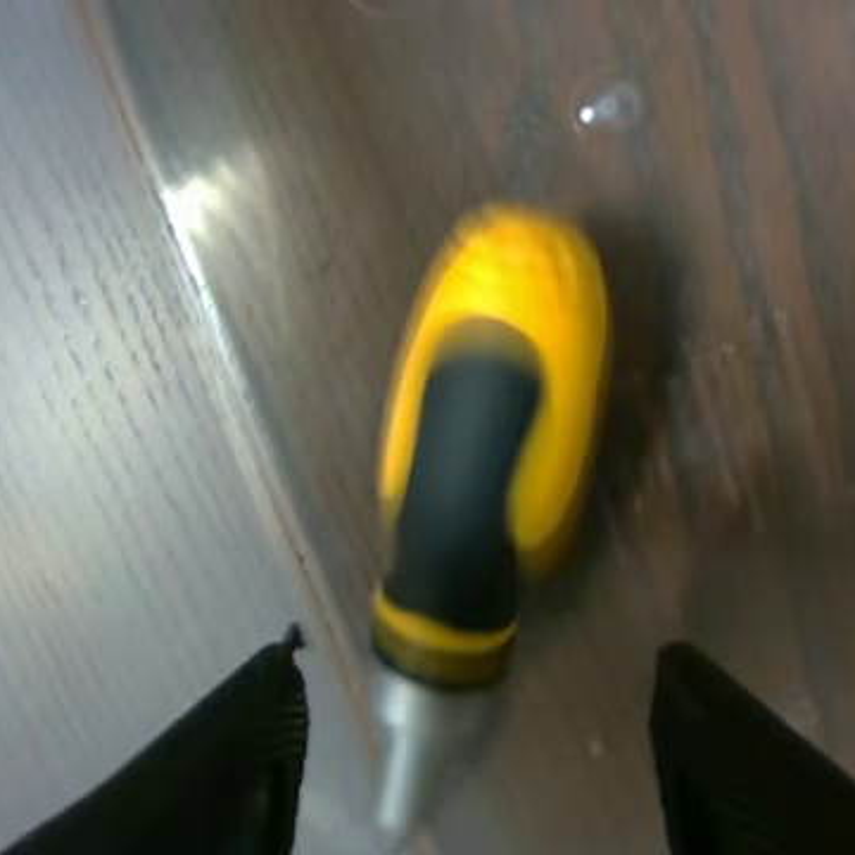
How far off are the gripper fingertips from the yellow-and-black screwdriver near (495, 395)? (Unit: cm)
The yellow-and-black screwdriver near (495, 395) is 4.2 centimetres away.
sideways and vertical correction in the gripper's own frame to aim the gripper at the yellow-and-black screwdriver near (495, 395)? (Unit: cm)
Move the gripper 0.3 centimetres right and 2.9 centimetres up.
